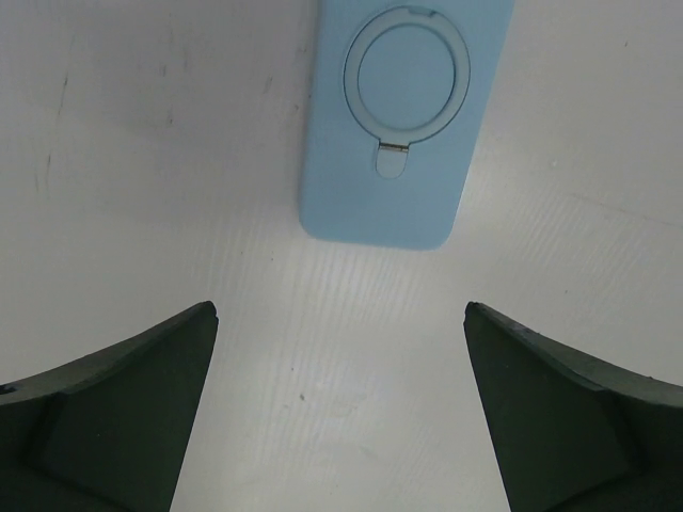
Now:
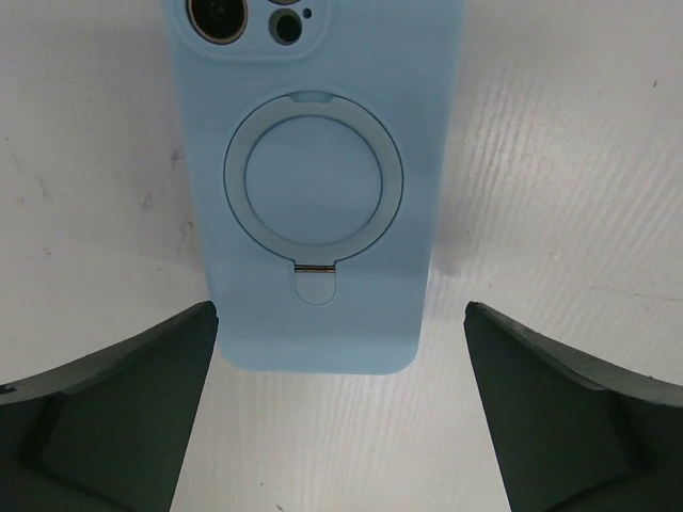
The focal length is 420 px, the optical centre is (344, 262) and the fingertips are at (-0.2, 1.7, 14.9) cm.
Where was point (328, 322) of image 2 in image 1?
[393, 195]
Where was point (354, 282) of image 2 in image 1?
[419, 163]
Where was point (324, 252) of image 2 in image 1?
[403, 134]
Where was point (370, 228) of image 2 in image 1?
[439, 119]
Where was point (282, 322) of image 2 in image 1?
[358, 193]
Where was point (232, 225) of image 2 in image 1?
[341, 103]
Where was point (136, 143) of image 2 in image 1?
[272, 32]
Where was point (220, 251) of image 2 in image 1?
[327, 123]
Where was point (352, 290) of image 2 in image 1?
[416, 170]
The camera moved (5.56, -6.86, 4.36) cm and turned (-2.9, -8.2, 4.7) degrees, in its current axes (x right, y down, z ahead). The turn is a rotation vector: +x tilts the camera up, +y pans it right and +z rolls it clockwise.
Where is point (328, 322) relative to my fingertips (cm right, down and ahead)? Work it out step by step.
Same point in image 1: (393, 195)
Lens distortion: small
With the camera's turn undone = (393, 195) rotated by (2.9, 8.2, -4.7) degrees = (449, 164)
Parallax in y = 164 - 322 = -158 px
Pixels from centre = 164 - 262 = -98 px
Depth = (focal length × move down - pixels from centre × move ahead) / parallax = (420 × (-6.86) - (-98) × 4.36) / (-158) = (-2881.2 - (-427.28)) / (-158) = -2453.92 / (-158) = 15.5 cm
Right of the camera = (x - centre x) × depth / focal length = (328 - 344) × 15.5 / 420 = -0.6 cm
Down from the camera = (y - centre y) × depth / focal length = (322 - 262) × 15.5 / 420 = 2.2 cm
From the fingertips = (right, down, depth) - fingertips = (-0.6, 2.2, 15.5) - (-0.2, 1.7, 14.9) = (-0.4, 0.5, 0.6) cm
Would the fingertips close on that exact spot? yes
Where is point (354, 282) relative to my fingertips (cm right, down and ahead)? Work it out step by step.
Same point in image 1: (419, 163)
Lens distortion: small
With the camera's turn undone = (419, 163) rotated by (2.9, 8.2, -4.7) degrees = (475, 128)
Parallax in y = 128 - 282 = -154 px
Pixels from centre = 128 - 262 = -134 px
Depth = (focal length × move down - pixels from centre × move ahead) / parallax = (420 × (-6.86) - (-134) × 4.36) / (-154) = (-2881.2 - (-584.24)) / (-154) = -2296.96 / (-154) = 14.9 cm
Right of the camera = (x - centre x) × depth / focal length = (354 - 344) × 14.9 / 420 = 0.4 cm
Down from the camera = (y - centre y) × depth / focal length = (282 - 262) × 14.9 / 420 = 0.7 cm
From the fingertips = (right, down, depth) - fingertips = (0.4, 0.7, 14.9) - (-0.2, 1.7, 14.9) = (0.6, -1.0, 0.0) cm
Would the fingertips close on that exact spot? maybe
